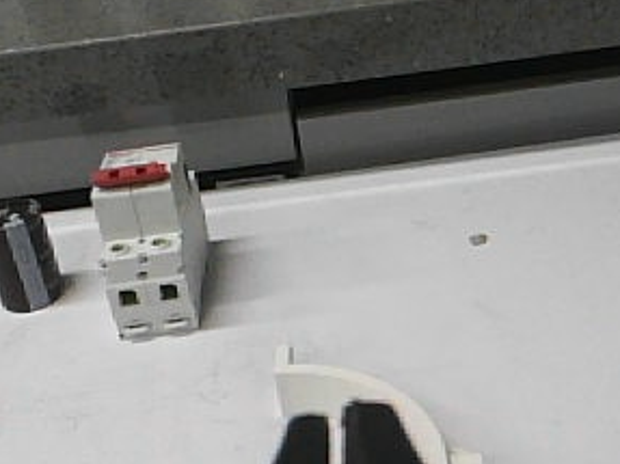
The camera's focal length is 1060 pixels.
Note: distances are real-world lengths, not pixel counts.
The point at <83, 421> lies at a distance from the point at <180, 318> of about 6 cm.
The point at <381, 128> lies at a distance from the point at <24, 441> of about 25 cm.
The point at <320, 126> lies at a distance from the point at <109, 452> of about 23 cm.
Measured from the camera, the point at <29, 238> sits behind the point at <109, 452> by 8 cm.
